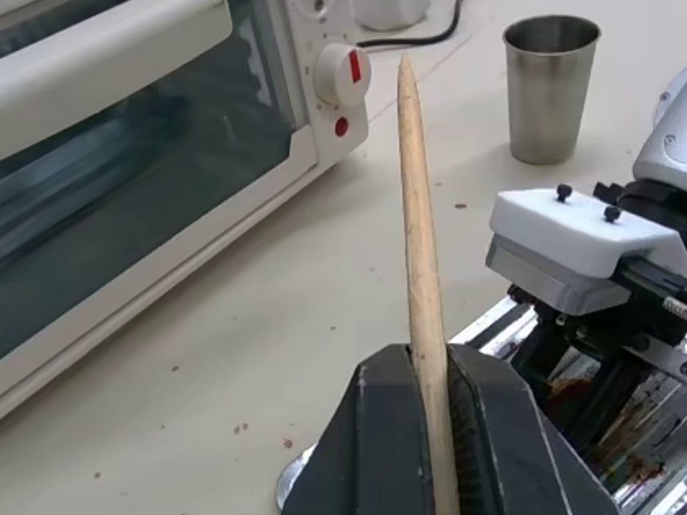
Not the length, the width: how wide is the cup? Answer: Just about 0.051 m.
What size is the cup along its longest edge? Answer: It measures roughly 0.099 m.
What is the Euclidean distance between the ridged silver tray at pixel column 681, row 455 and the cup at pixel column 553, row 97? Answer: Estimated: 0.253 m.
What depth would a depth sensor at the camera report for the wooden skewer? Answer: Its depth is about 0.108 m.
